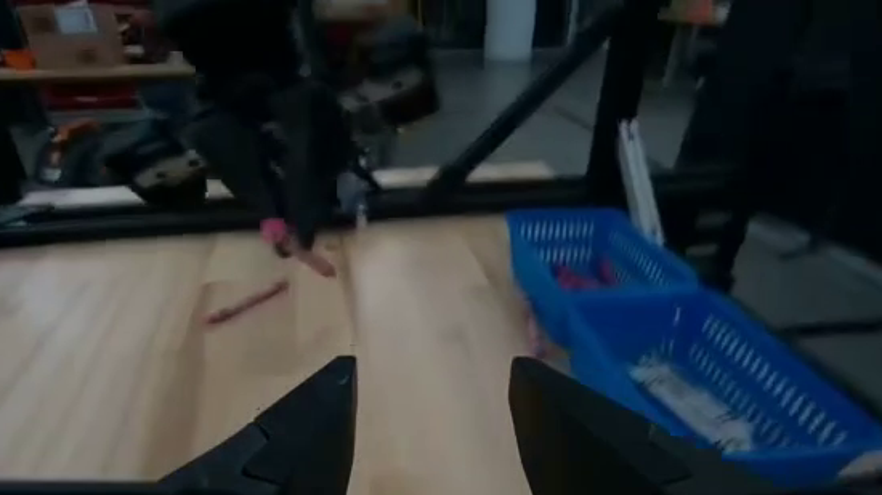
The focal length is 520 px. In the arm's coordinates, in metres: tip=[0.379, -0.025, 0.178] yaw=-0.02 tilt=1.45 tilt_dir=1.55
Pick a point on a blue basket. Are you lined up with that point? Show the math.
Blue basket: at (688, 329)
Going straight down, the gripper lands: below the picture
Gap right in the picture ≈ 0.206 m
Gap up in the picture ≈ 0.239 m
Picture right, in the arm's axes = (cos(yaw), sin(yaw)) = (cos(-0.02), sin(-0.02)) = (1.000, -0.020)
Picture up, in the arm's axes = (-sin(yaw), cos(yaw)) = (0.020, 1.000)
Move = gap right × picture right + gap up × picture up = 0.206 × (1.000, -0.020) + 0.239 × (0.020, 1.000) = (0.211, 0.235) m
New position = tip + move = (0.379, -0.025) + (0.211, 0.235) = (0.590, 0.210) m
Distance to move = √(0.211² + 0.235²) = 0.316 m
Lined up (within 0.02 m)? 0.316 ≥ 0.02, so no
